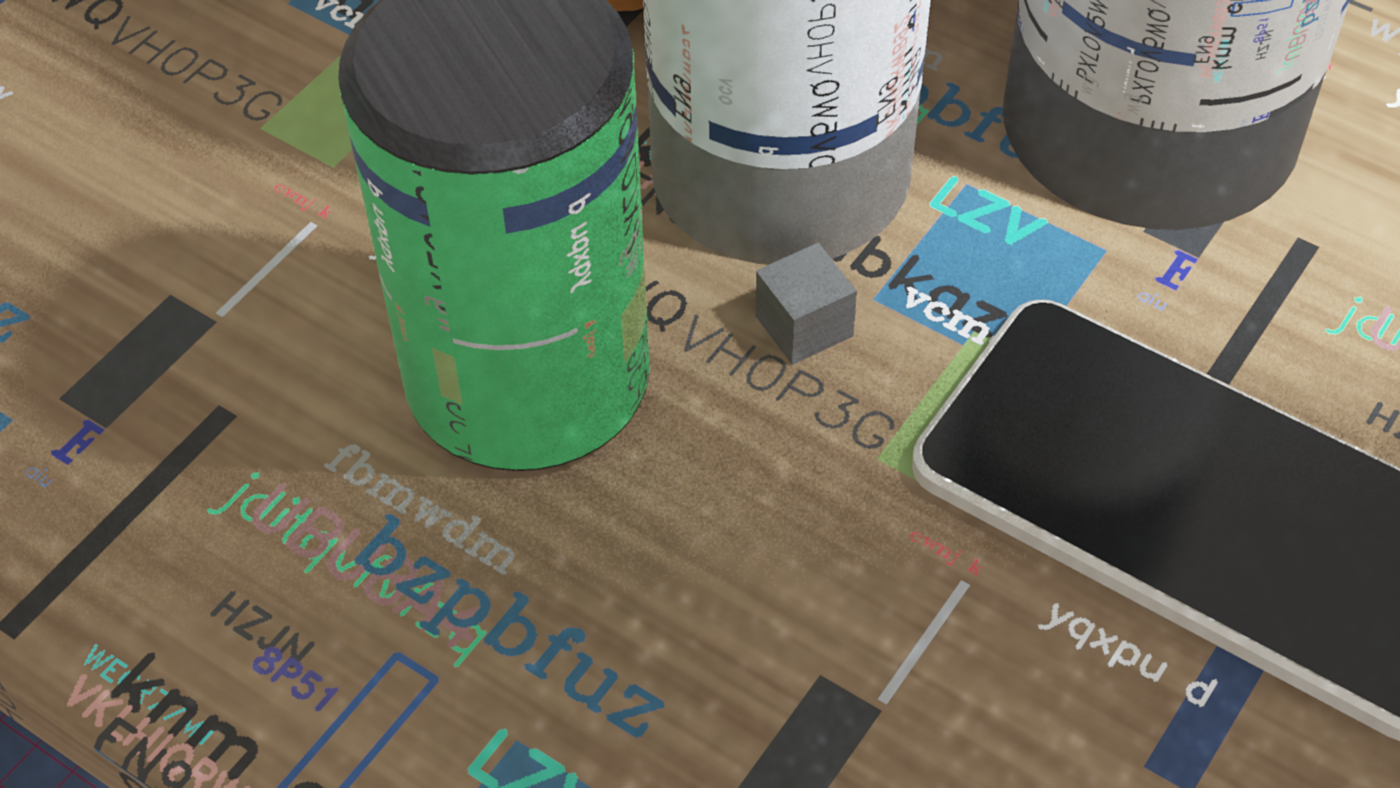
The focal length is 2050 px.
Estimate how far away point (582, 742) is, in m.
0.488
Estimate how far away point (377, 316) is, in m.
0.566
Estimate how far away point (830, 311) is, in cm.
54.5
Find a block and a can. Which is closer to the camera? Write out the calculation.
Block: at (805, 303), depth ≈ 54.2 cm
Can: at (505, 219), depth ≈ 45.1 cm
Compare the depths: 45.1 < 54.2
Closer: can
